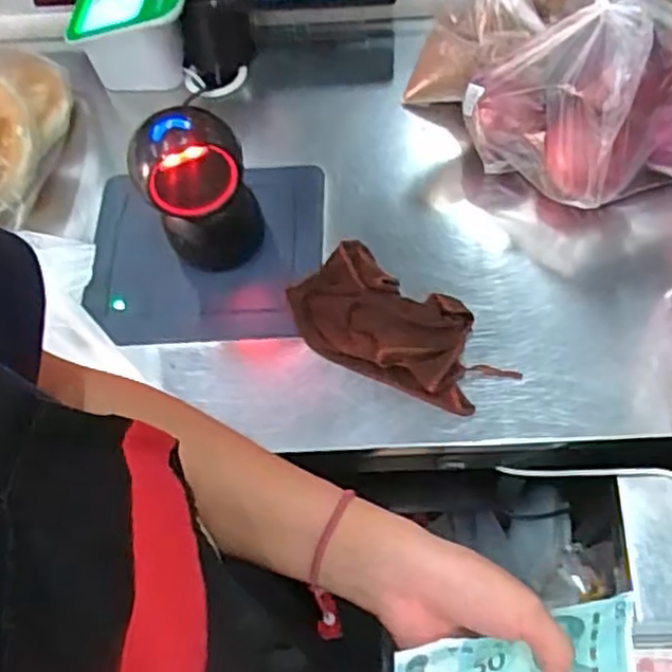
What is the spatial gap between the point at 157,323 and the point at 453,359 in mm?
283

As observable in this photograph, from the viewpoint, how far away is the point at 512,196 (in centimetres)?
74.3

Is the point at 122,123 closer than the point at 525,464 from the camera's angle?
No

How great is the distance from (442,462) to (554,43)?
1.274ft

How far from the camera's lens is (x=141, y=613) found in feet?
0.839

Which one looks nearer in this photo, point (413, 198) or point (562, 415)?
point (562, 415)

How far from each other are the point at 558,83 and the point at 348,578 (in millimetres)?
447

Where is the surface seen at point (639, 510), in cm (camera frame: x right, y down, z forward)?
(24.9, 14.3, 56.3)

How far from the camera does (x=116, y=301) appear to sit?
2.323 ft

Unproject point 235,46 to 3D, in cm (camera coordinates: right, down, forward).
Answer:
(-10.8, -32.3, 81.5)

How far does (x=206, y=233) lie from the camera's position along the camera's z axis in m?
0.668

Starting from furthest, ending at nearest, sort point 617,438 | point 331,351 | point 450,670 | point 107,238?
1. point 107,238
2. point 331,351
3. point 617,438
4. point 450,670

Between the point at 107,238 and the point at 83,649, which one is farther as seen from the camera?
the point at 107,238

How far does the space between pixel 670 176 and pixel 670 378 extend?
207mm

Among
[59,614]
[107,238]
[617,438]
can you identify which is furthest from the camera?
[107,238]

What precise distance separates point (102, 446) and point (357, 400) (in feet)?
1.280

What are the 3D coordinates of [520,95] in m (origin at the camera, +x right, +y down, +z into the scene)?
(0.168, -0.217, 0.635)

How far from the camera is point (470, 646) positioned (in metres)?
0.381

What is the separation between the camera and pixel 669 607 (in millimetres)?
521

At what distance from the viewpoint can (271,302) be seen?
68.2 cm

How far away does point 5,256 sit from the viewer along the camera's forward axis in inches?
12.44

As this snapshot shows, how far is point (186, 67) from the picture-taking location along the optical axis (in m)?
0.820

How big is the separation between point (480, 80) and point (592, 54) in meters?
0.125
